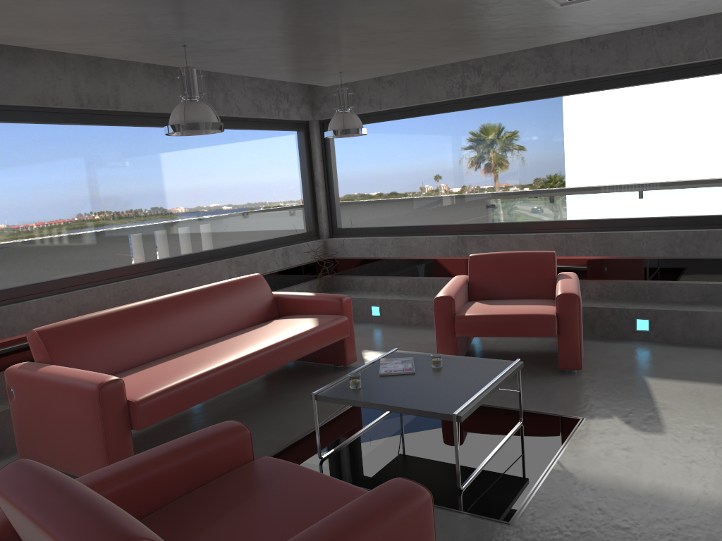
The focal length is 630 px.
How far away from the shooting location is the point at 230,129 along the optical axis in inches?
268

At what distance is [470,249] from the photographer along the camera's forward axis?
22.8 ft

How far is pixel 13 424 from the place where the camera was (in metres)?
4.12

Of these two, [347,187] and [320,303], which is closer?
[320,303]

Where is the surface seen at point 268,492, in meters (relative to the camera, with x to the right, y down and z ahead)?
(-0.36, 0.86, 2.41)

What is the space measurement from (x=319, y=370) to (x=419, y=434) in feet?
5.72

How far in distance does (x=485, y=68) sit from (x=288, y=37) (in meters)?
3.05

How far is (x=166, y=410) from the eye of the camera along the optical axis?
12.5ft

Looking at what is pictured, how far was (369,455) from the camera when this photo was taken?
3.85 meters

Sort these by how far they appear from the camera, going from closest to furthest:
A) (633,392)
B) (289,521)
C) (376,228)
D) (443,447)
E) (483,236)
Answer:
(289,521) → (443,447) → (633,392) → (483,236) → (376,228)

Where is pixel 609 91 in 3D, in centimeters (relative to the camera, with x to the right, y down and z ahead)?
(242, -174, 608)

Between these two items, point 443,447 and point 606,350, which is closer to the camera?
point 443,447

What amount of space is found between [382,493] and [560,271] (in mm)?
4903

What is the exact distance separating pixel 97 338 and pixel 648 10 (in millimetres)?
4382

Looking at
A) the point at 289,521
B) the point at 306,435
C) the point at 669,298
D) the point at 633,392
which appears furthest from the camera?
the point at 669,298

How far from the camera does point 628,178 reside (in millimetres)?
6121

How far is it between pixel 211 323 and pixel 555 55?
13.6 ft

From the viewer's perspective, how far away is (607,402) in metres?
4.36

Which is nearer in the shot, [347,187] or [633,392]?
[633,392]

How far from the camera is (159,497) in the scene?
242cm

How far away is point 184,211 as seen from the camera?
20.6ft

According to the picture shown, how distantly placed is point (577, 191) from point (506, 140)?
931 millimetres

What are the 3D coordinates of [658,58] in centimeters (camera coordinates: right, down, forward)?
(268, -192, 565)
